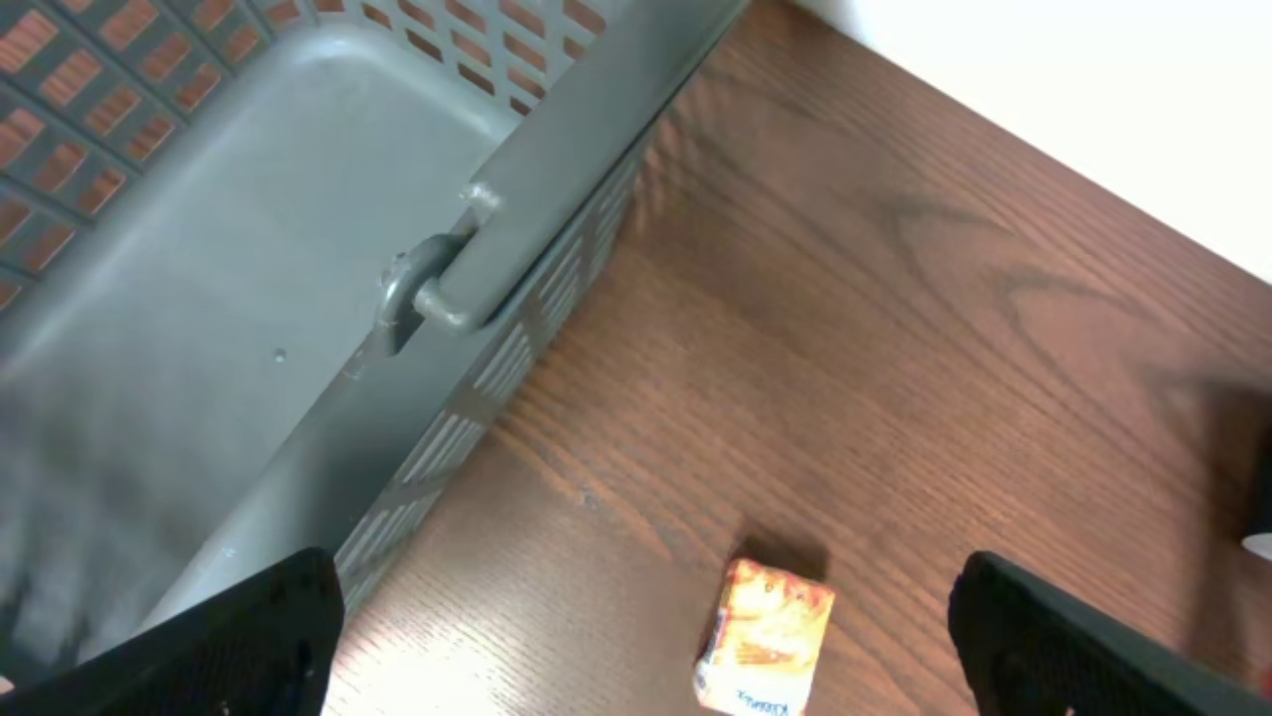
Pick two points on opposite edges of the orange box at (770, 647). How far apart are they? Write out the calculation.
Real size ≈ 5.2 cm
Edges: (717, 630), (815, 662)
Apparent size = √((815 - 717)² + (662 - 630)²) = 103 px
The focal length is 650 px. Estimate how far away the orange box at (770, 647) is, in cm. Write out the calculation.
Depth = focal length × real size / apparent size = 650 × 5.2 / 103 = 32.8 cm
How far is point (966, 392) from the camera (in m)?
0.390
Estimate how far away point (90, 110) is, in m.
0.311
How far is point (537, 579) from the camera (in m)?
0.354
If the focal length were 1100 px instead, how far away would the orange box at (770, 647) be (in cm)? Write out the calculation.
Depth = focal length × real size / apparent size = 1100 × 5.2 / 103 = 55.5 cm
